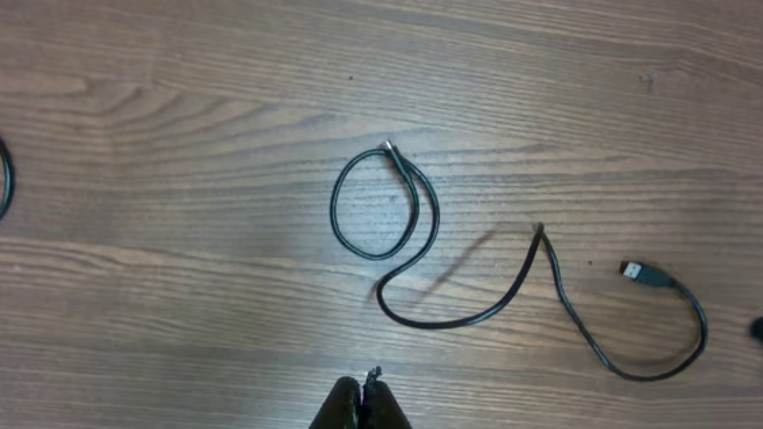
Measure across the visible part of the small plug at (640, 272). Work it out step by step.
Actual span ≈ 4.8 cm
Edges: (621, 268), (674, 281)
Span in the image = √((674 − 621)² + (281 − 268)²) = 55 px
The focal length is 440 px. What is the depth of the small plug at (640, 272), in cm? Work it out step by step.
Depth = focal length × actual span / span in the image = 440 × 4.8 / 55 = 38.4 cm
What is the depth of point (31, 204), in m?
0.323
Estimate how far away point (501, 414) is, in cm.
36.9
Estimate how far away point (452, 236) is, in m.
0.362
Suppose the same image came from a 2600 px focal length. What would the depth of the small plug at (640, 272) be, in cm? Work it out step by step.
Depth = focal length × actual span / span in the image = 2600 × 4.8 / 55 = 226.9 cm
